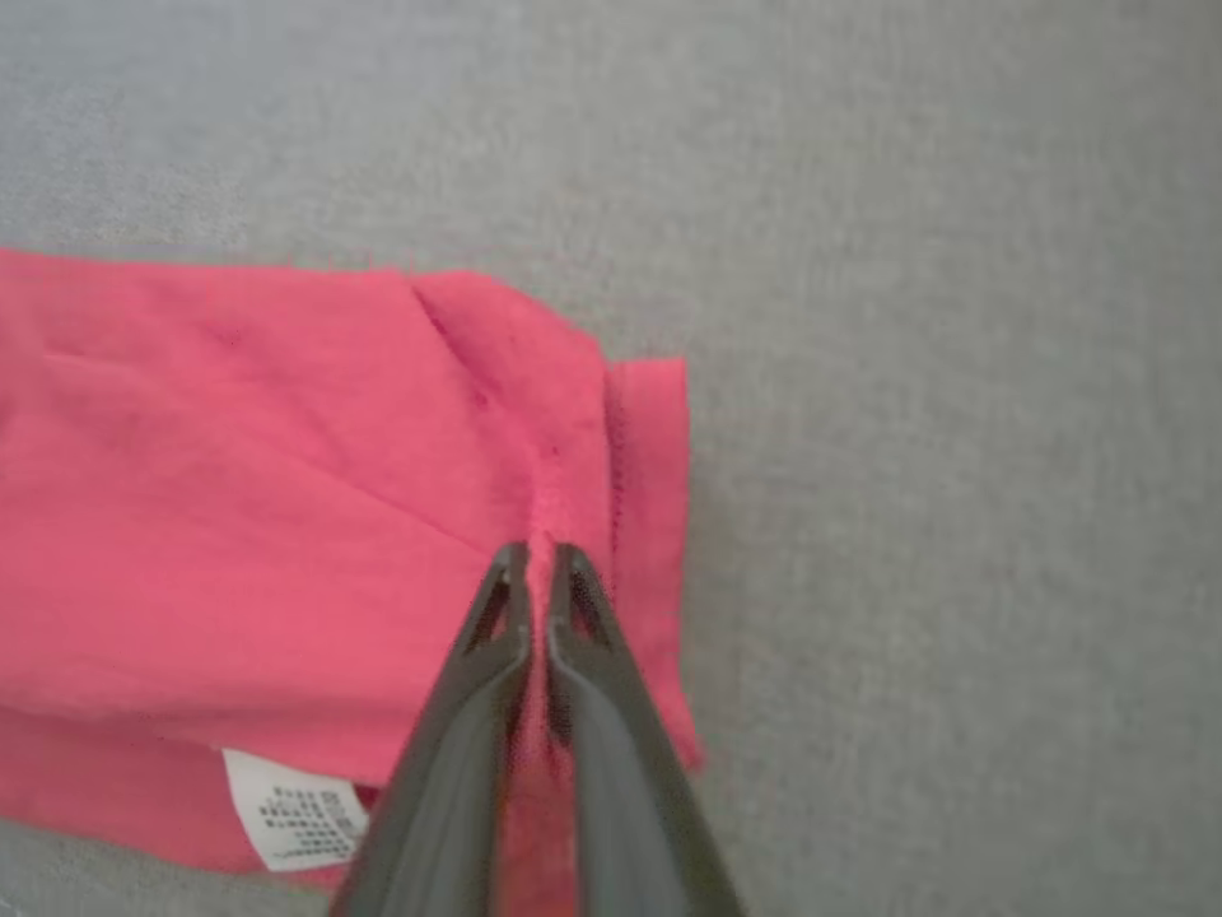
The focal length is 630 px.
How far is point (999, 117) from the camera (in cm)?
16.5
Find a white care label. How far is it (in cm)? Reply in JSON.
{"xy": [297, 811], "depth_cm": 14.7}
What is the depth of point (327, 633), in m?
0.15
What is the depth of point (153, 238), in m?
0.17
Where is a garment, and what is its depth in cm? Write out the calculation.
Position in the image: (162, 473)
Edges: (192, 866), (221, 268)
Apparent size = √((221 − 192)² + (866 − 268)²) = 599 px
Actual size ≈ 15.5 cm
Distance from the camera = focal length × actual size ÷ apparent size = 630 × 15.5 ÷ 599 = 16.3 cm
